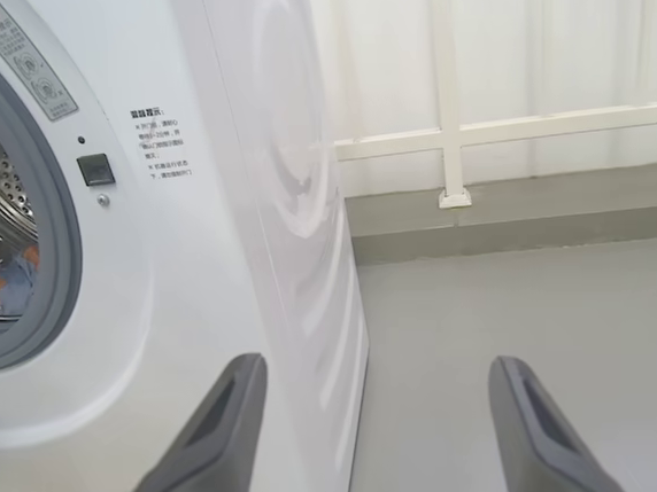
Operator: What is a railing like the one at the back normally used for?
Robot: Keeping people from falling
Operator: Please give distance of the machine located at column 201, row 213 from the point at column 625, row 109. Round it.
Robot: Somewhere around 45 inches.
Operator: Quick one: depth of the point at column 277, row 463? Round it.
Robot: It's about 20 inches away.
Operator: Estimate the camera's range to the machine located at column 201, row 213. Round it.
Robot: 16 inches.
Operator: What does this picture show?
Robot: It shows part of a white appliance with a round door on the left, a plain grey floor and a white railing behind, with two gripper fingers in the foreground.
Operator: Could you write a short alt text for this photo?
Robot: A gripper's two grey fingers reach toward a grey floor beside a white front-loading machine.
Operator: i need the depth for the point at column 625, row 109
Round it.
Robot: It's 49 inches away.
